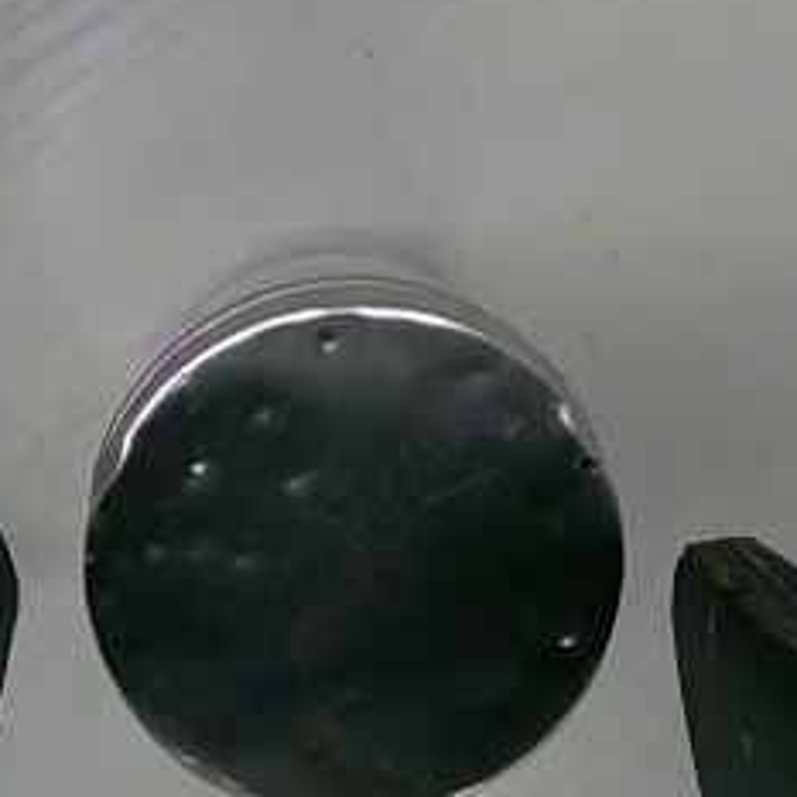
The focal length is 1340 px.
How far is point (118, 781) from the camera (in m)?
0.295
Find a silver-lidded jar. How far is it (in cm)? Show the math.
Location: (357, 521)
Opposite edges: (124, 411), (584, 688)
Size in pixels = sqrt((584 - 124)^2 + (688 - 411)^2) = 537 px
True size ≈ 5.6 cm
Distance = focal length * true size / size in pixels = 1340 * 5.6 / 537 = 14.0 cm
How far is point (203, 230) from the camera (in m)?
0.277
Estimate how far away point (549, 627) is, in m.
0.140
